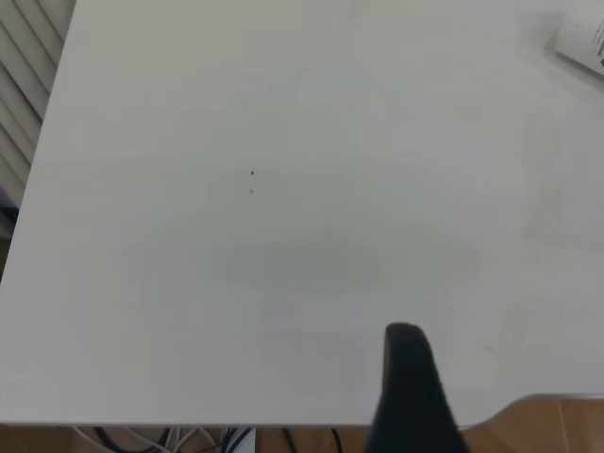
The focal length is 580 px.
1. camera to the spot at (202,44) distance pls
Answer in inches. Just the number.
24.9
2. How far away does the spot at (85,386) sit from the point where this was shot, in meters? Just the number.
0.470
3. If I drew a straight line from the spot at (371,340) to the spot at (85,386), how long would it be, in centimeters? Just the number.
41.6
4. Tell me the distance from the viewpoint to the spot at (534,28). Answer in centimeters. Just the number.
62.9
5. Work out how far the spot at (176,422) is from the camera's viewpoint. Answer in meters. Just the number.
0.457
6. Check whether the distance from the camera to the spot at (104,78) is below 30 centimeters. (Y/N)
N
